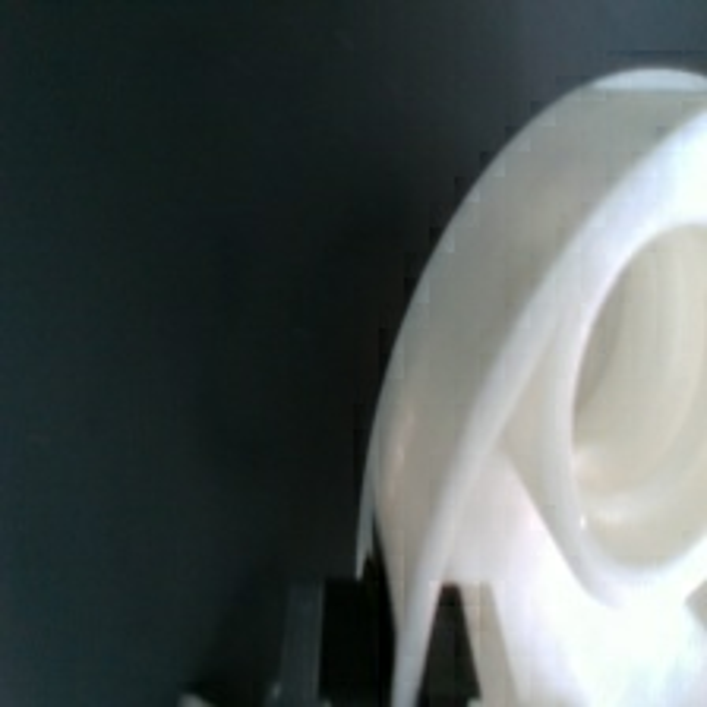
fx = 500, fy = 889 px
Tell me how far into the scene point (235,291) sits, measured from the camera.
Answer: 14 cm.
Tell me how far into the scene point (14,184) sits, measured from the camera.
Answer: 13 cm.
Tell me how far into the scene point (14,115) sits, measured from the camera.
Answer: 13 cm.
